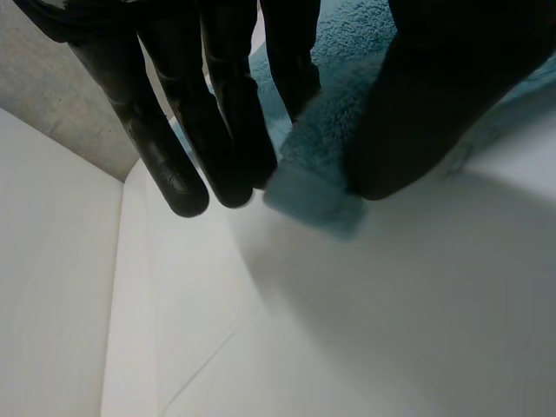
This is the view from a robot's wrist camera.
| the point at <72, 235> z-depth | 39.6 centimeters |
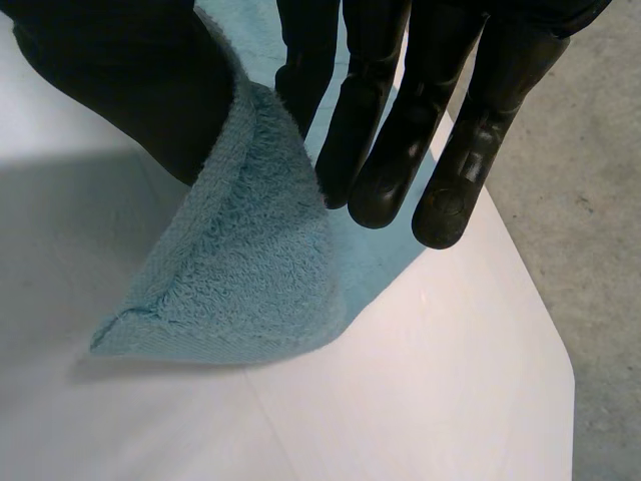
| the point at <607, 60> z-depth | 49.3 centimeters |
